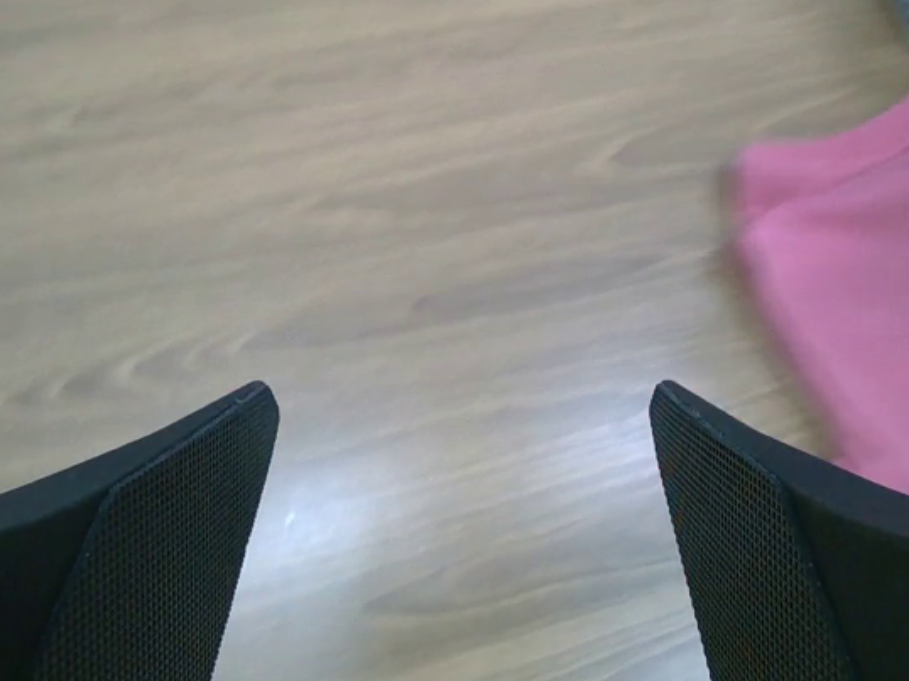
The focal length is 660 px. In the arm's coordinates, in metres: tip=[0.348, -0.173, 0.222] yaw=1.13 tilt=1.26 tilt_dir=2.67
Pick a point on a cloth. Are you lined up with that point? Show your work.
Cloth: at (882, 227)
Spot straight below the gripper: (439, 502)
Offset right in the picture ≈ 0.277 m
Offset up in the picture ≈ 0.170 m
Picture right, in the arm's axes = (cos(yaw), sin(yaw)) = (cos(1.13), sin(1.13)) = (0.427, 0.904)
Picture up, in the arm's axes = (-sin(yaw), cos(yaw)) = (-0.904, 0.427)
Move = offset right × picture right + offset up × picture up = 0.277 × (0.427, 0.904) + 0.170 × (-0.904, 0.427) = (-0.035, 0.323) m
New position = tip + move = (0.348, -0.173) + (-0.035, 0.323) = (0.313, 0.150) m
Distance to move = √((-0.035)² + 0.323²) = 0.325 m
Lined up (within 0.02 m)? 0.325 ≥ 0.02, so no
